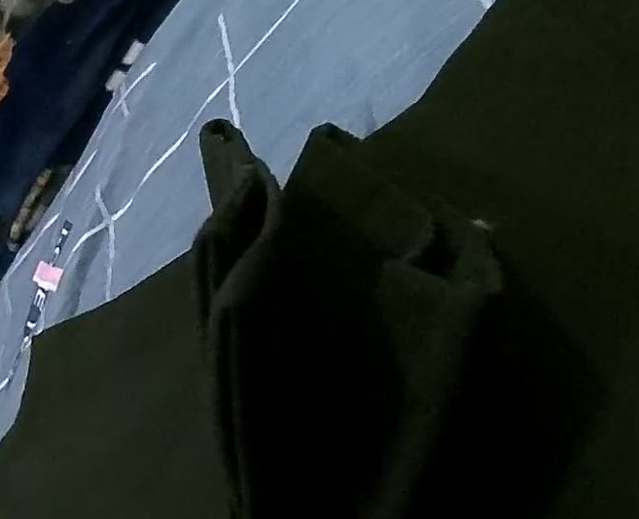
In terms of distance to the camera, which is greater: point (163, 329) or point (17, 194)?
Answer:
point (17, 194)
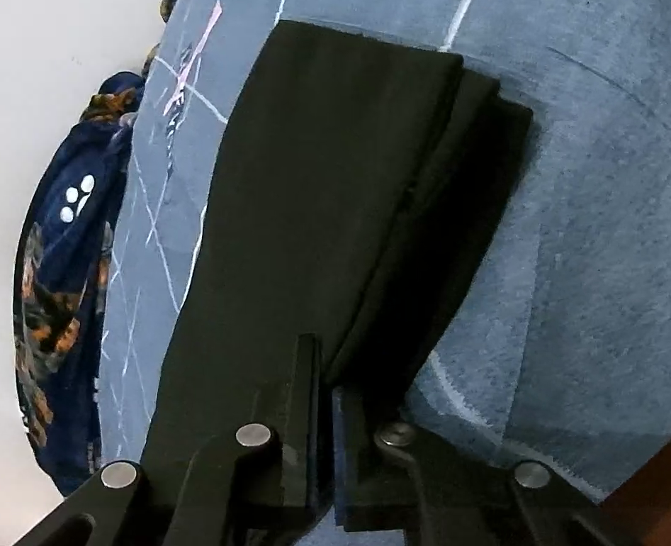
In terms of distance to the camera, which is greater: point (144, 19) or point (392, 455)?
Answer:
point (144, 19)
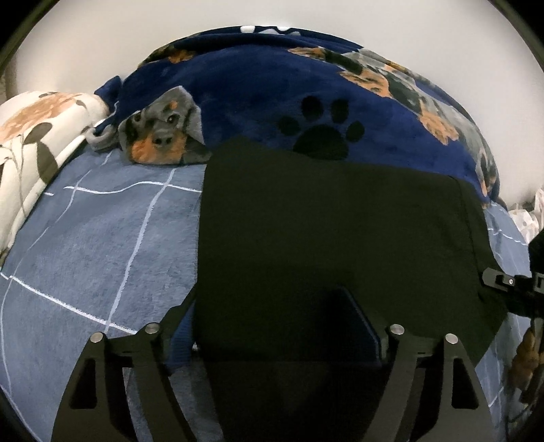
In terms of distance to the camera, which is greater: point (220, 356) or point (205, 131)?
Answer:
point (205, 131)
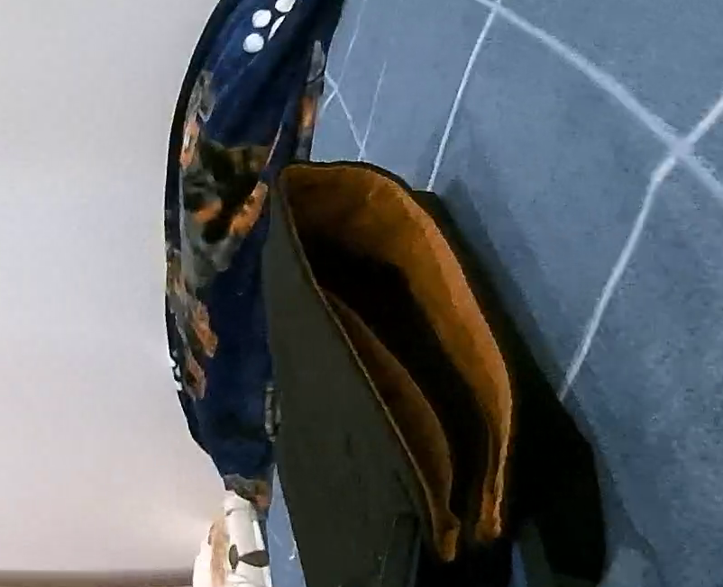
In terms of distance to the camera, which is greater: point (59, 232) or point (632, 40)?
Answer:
point (59, 232)
